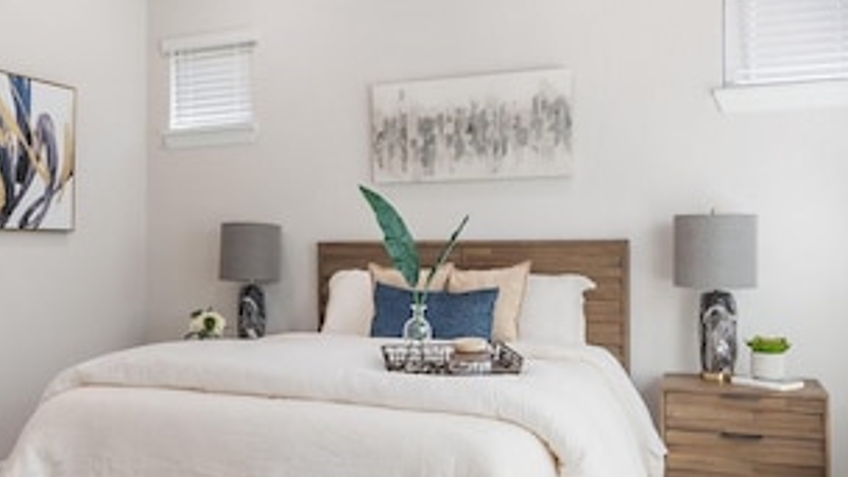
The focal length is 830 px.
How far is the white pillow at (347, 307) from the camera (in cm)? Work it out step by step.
Endpoints: (349, 268), (349, 335)
Physical span ≈ 31.9 cm
Apparent span = 335 - 268 = 67 px
Distance = focal length * physical span / apparent span = 830 * 31.9 / 67 = 395.2 cm
